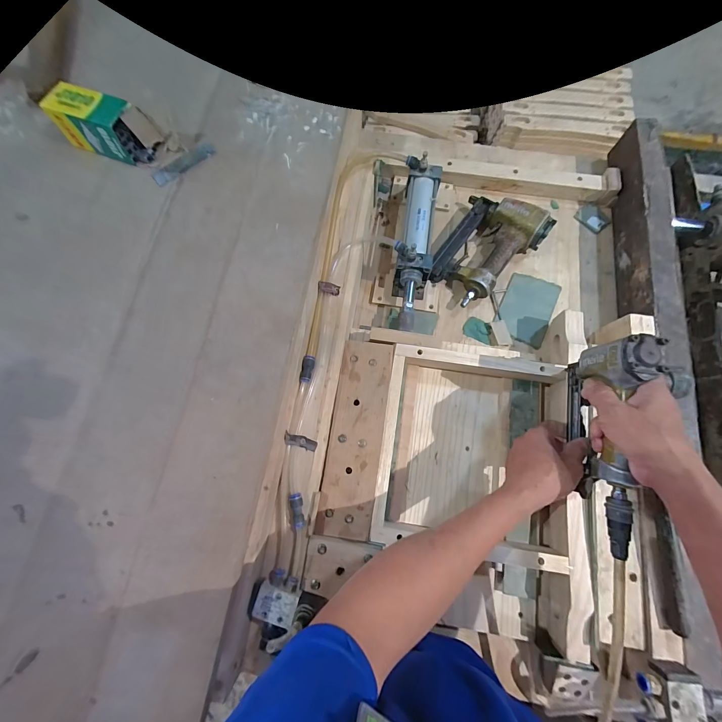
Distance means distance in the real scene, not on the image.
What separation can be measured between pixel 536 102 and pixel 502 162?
2.941 ft

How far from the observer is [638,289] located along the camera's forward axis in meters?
0.54

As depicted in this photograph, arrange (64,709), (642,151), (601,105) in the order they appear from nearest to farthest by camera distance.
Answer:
1. (64,709)
2. (642,151)
3. (601,105)

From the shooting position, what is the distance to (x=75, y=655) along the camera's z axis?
1.134ft

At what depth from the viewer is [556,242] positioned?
0.63 metres

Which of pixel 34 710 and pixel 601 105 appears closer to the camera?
pixel 34 710

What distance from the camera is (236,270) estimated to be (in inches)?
17.22

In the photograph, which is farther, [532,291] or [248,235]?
[532,291]

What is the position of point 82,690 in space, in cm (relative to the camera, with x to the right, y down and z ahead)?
(-29.8, 35.3, 33.7)

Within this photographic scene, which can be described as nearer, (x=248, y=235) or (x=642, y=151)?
(x=248, y=235)

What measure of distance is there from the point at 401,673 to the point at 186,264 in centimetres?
54.2

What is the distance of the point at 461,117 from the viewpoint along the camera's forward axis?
4.661 ft

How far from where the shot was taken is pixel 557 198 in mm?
652

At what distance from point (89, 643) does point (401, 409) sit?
0.47 metres

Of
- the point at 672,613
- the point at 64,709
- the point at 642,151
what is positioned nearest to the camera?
the point at 64,709

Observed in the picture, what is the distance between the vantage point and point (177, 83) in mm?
526

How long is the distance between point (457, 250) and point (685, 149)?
2.19 metres

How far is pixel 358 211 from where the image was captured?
549 mm

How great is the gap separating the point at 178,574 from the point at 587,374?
0.56 m

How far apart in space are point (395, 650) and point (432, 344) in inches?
14.63

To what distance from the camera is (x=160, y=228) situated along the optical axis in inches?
17.90

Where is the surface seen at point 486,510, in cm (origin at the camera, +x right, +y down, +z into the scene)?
(14.0, 16.7, 35.1)

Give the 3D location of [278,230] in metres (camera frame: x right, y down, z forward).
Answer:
(-0.119, -0.187, 0.452)
